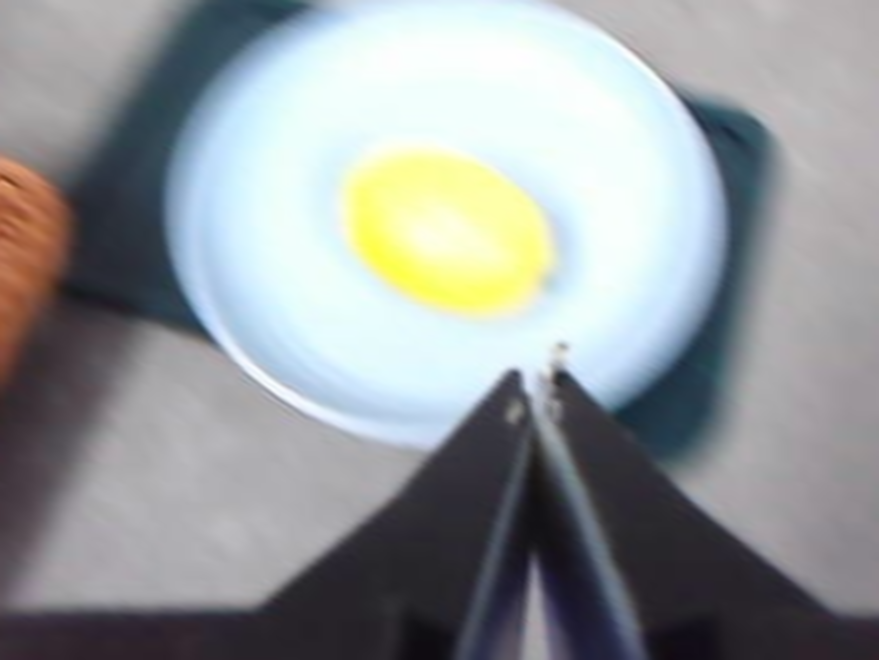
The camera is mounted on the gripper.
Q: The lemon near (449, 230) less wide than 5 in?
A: yes
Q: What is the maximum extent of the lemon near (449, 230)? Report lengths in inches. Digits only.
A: 3.1
